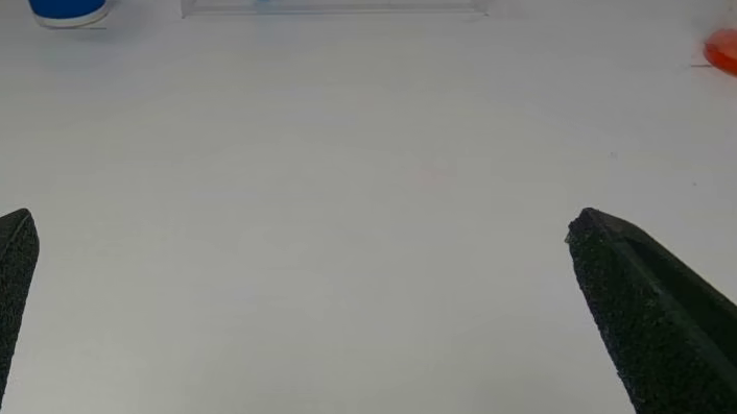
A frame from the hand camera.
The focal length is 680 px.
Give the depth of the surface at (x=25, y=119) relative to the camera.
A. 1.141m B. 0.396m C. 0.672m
B
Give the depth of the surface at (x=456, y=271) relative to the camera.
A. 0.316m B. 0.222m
A
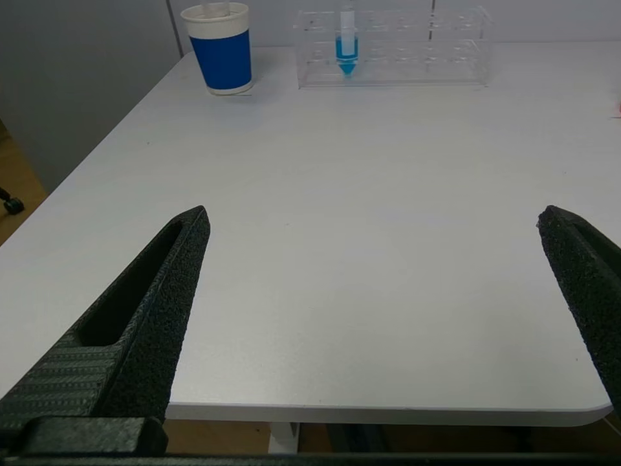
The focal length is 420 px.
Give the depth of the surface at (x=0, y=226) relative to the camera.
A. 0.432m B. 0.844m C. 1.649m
C
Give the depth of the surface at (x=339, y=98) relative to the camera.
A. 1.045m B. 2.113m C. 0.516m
C
